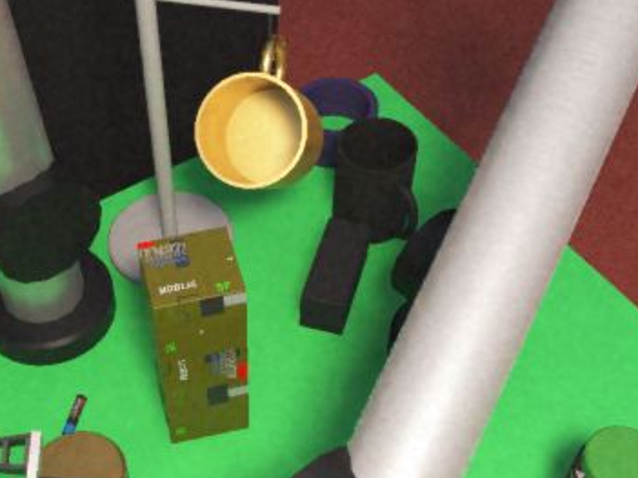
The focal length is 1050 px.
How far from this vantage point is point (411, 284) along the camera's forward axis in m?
0.92

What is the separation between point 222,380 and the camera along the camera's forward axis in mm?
884

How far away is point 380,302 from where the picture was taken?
41.68 inches

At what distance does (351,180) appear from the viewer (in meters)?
1.05

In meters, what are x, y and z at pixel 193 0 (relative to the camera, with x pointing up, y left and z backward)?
(0.190, 0.102, -0.864)

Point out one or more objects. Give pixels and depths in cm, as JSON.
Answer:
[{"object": "mug", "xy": [259, 128], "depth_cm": 96.7}, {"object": "box", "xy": [197, 331], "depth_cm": 82.4}]

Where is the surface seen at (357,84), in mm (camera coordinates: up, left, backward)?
(169, -40, -1202)

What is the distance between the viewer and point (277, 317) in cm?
104.1

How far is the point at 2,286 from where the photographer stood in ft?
3.14

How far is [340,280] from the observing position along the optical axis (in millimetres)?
1014

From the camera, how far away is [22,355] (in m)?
0.97
